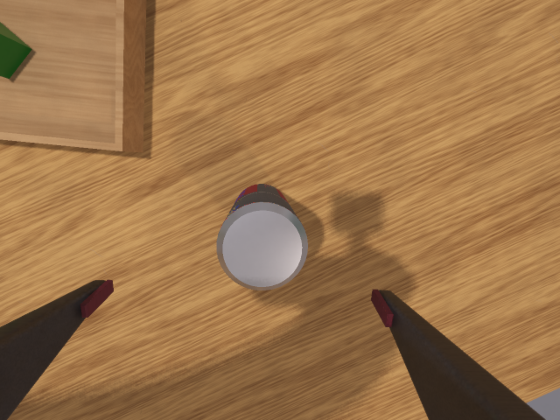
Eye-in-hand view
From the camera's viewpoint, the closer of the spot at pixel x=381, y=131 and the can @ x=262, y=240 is the can @ x=262, y=240.
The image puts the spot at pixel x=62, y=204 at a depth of 0.286 m.
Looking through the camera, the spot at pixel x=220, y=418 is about 0.338 m away.
